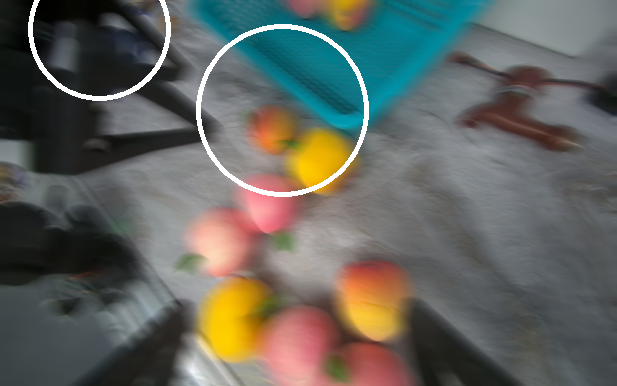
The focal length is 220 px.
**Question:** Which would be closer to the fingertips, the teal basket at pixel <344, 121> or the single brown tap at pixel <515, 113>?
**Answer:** teal basket

